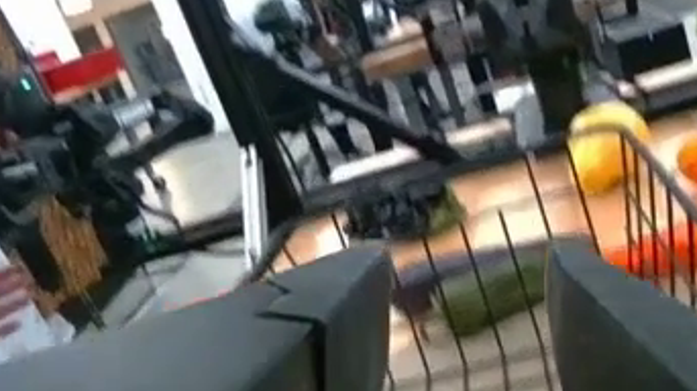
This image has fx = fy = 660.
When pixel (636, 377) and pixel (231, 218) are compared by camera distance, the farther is pixel (231, 218).
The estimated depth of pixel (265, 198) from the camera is 878 mm.
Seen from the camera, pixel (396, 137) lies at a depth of 816 mm.
